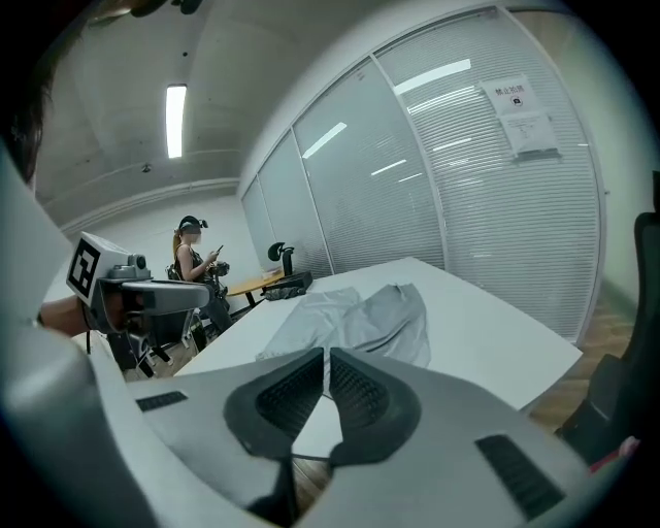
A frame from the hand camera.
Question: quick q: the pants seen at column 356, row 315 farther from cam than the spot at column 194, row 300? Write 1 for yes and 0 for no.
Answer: 1

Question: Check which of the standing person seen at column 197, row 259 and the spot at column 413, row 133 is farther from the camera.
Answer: The standing person seen at column 197, row 259 is more distant.

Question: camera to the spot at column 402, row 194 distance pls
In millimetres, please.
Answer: The depth is 967 mm.

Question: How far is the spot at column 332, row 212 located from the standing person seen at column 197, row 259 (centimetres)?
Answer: I'd say 132.5 cm.

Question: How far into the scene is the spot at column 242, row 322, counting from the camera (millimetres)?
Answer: That's 671 mm.

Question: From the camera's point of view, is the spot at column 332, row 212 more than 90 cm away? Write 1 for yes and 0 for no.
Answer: 1

